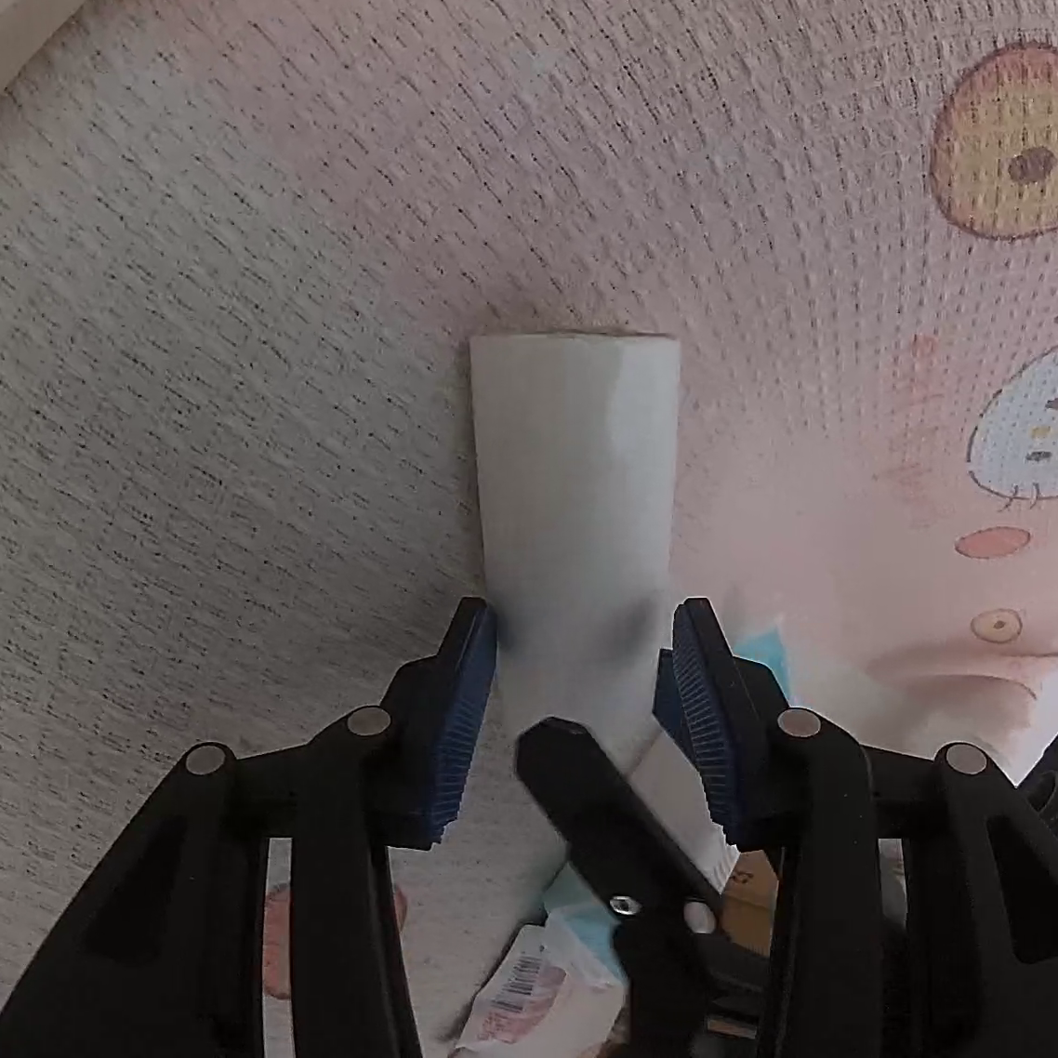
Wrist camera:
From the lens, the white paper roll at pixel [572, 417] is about 10.6 centimeters away.
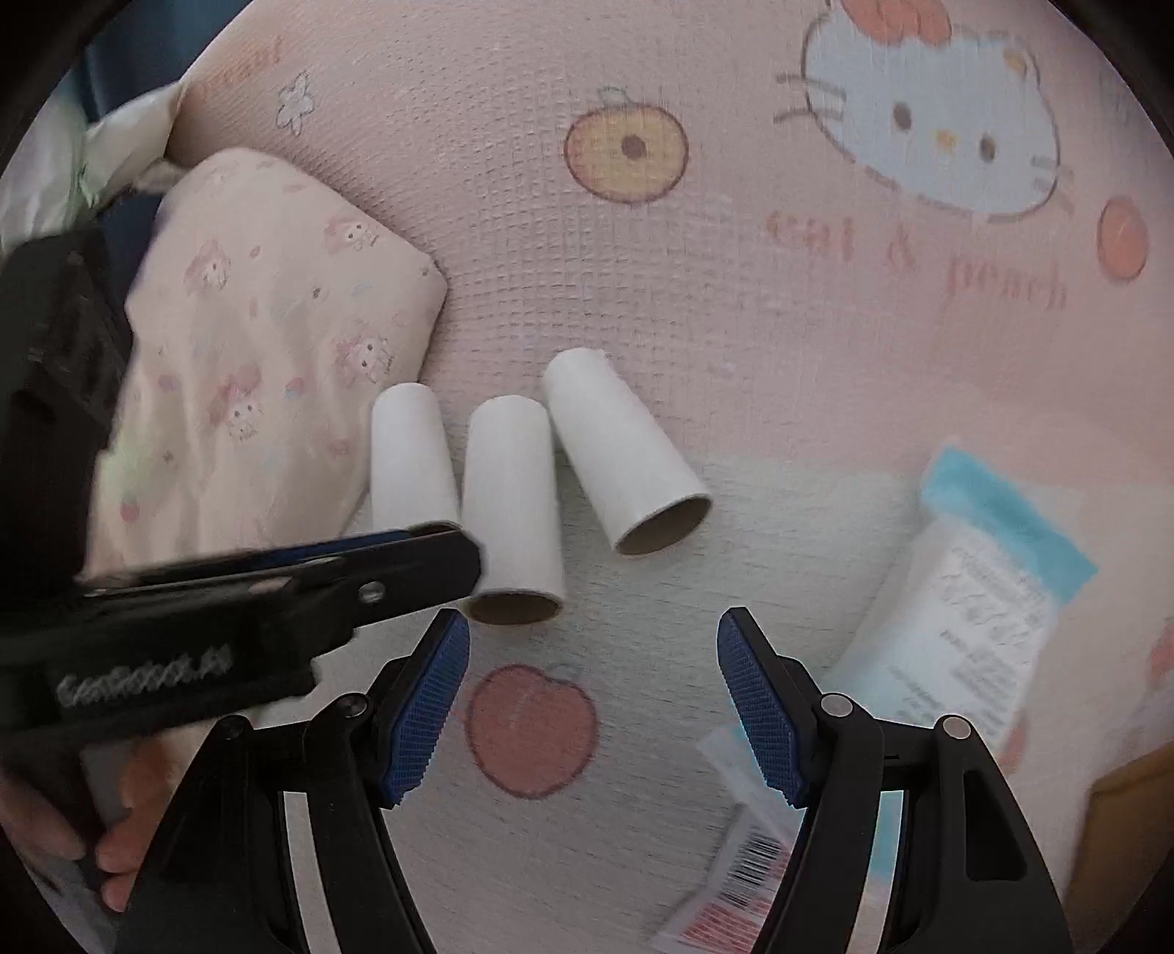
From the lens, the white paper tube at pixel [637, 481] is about 17.2 centimeters away.
